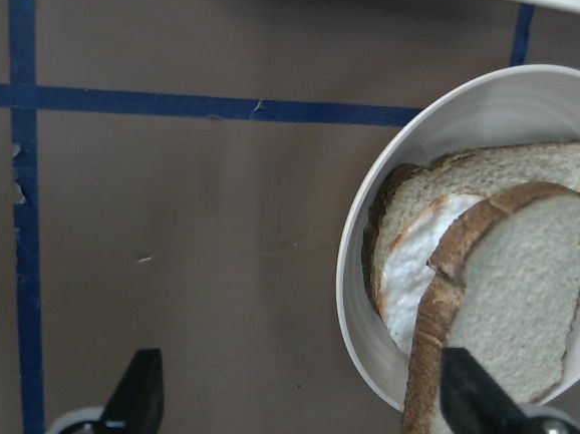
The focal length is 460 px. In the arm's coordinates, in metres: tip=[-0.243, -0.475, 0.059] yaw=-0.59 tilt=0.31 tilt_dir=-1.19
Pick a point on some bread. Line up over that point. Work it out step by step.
Bread: at (501, 298)
Going straight down, the gripper lands at: (253, 280)
Error right in the image ≈ 0.095 m
Error up in the image ≈ 0.004 m
Image right, in the arm's axes = (cos(yaw), sin(yaw)) = (cos(-0.59), sin(-0.59)) = (0.831, -0.556)
Image up, in the arm's axes = (-sin(yaw), cos(yaw)) = (0.556, 0.831)
Move = error right × image right + error up × image up = 0.095 × (0.831, -0.556) + 0.004 × (0.556, 0.831) = (0.081, -0.049) m
Goal = tip + move = (-0.243, -0.475) + (0.081, -0.049) = (-0.162, -0.524) m
Length of the move = √(0.081² + (-0.049)²) = 0.095 m
Lined up before moving (within 0.02 m)? 0.095 ≥ 0.02, so no
